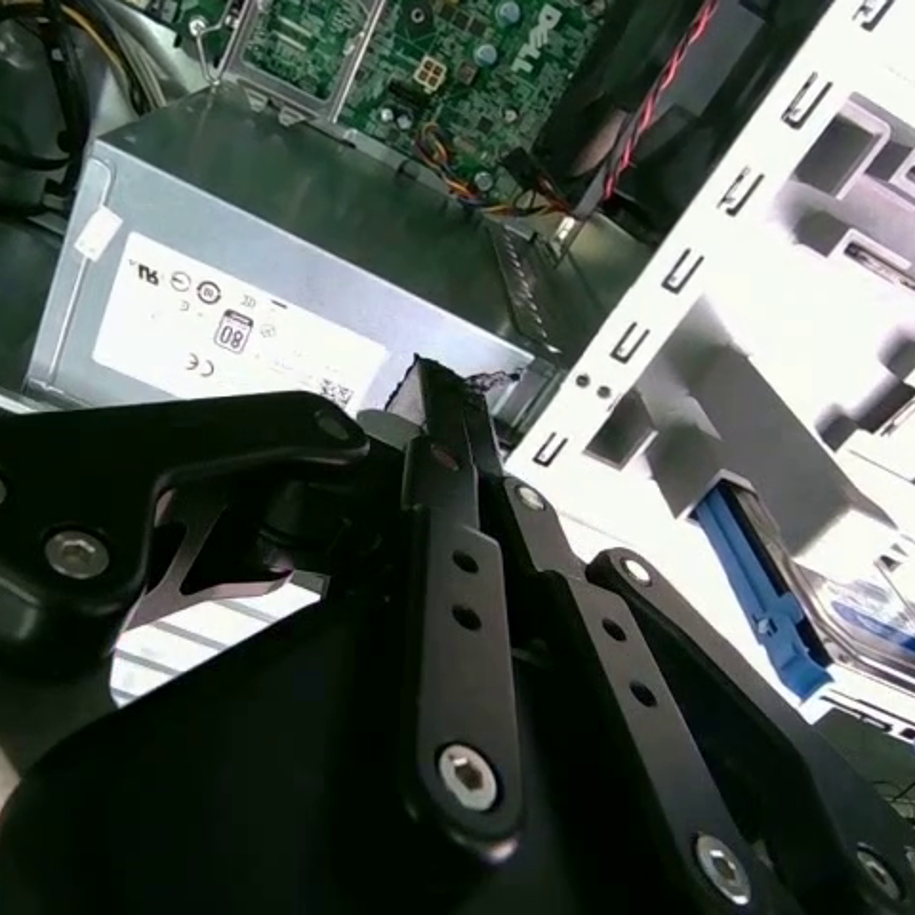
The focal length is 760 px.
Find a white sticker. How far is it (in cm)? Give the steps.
Pixel: (103, 223)
Endpoints: (84, 253), (112, 212)
Apparent span = √((112 - 84)² + (253 - 212)²) = 50 px
Real span ≈ 1.4 cm
Distance from the camera = focal length · real span / apparent span = 760 · 1.4 / 50 = 21.3 cm
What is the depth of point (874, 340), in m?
0.37
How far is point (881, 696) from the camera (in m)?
0.29
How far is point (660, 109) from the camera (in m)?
0.18
